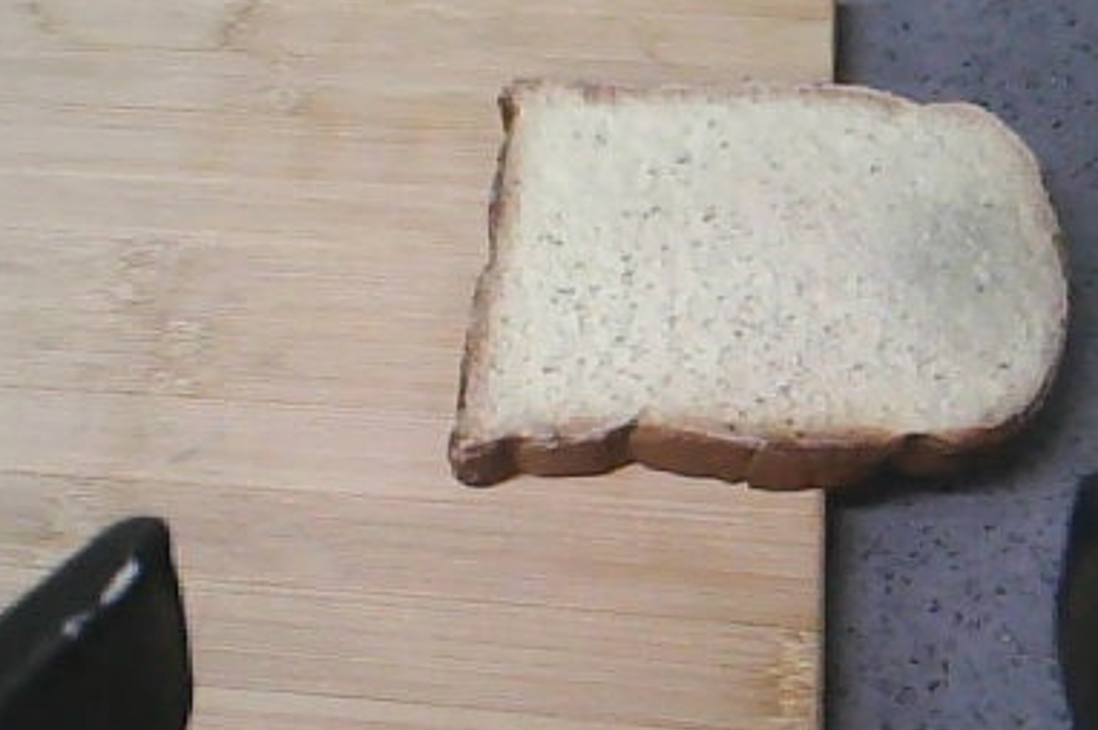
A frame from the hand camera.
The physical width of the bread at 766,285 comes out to 14 cm.
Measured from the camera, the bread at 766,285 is 33 cm away.
